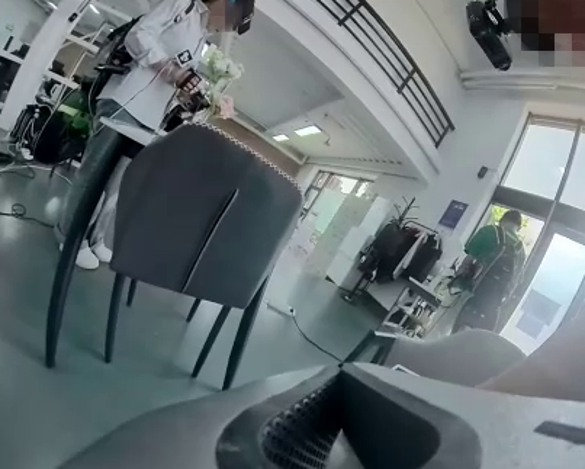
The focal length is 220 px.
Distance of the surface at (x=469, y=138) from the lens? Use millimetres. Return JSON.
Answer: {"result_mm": 2970}
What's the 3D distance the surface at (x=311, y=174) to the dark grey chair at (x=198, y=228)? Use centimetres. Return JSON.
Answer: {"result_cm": 649.7}
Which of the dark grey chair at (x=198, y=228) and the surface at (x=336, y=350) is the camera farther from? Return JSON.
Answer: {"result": "surface at (x=336, y=350)"}
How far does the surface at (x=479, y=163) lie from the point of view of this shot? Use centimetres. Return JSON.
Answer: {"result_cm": 266.5}
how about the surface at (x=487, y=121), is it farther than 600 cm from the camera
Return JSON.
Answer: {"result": false}
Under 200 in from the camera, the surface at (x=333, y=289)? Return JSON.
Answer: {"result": true}
